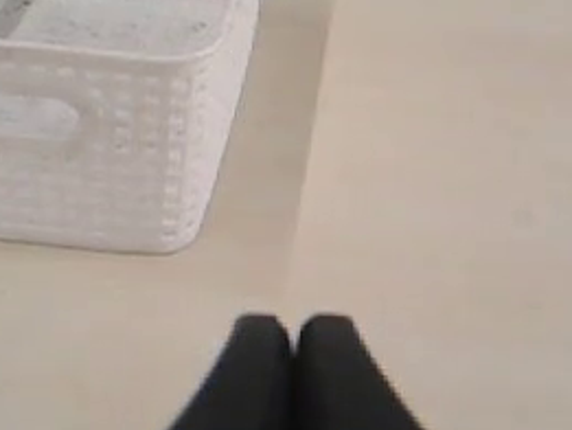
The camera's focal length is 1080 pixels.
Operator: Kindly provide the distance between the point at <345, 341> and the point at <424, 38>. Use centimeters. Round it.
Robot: As the crow flies, the point at <345, 341> to the point at <424, 38> is 46 cm.
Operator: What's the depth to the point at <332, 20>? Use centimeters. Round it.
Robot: From where the picture was taken, the point at <332, 20> is about 56 cm away.
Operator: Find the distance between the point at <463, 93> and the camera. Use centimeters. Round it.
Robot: The point at <463, 93> is at a depth of 51 cm.
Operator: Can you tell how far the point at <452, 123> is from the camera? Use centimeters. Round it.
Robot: Relative to the camera, the point at <452, 123> sits at a depth of 49 cm.
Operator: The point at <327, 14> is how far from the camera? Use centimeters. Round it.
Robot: The camera sees the point at <327, 14> at a depth of 56 cm.
